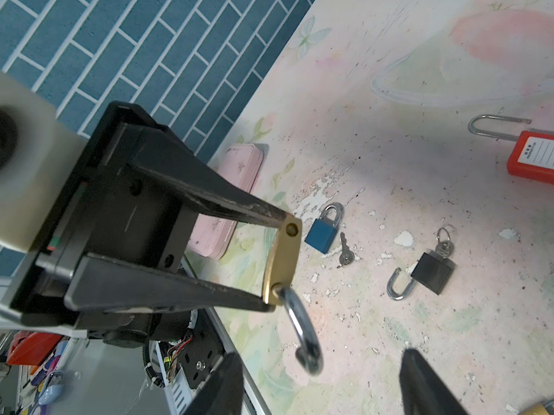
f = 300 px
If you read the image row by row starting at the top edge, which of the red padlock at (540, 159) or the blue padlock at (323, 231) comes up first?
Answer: the red padlock
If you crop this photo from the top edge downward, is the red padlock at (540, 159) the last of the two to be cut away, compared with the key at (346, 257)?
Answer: no
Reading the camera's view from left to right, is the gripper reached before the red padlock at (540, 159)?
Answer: yes
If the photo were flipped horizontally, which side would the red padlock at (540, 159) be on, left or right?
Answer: left
